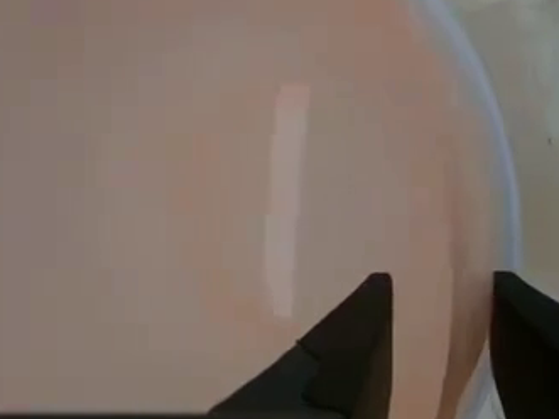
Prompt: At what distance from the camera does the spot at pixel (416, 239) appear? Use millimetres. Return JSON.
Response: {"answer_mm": 170}

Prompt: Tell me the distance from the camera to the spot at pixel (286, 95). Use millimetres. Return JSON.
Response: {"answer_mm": 184}

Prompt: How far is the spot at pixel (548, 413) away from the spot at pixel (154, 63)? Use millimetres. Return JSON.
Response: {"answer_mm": 160}

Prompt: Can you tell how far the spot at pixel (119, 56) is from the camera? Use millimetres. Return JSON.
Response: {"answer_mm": 187}

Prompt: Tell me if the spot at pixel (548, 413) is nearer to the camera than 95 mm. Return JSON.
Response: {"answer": true}

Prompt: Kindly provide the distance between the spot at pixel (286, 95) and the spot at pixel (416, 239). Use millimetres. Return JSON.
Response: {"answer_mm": 64}

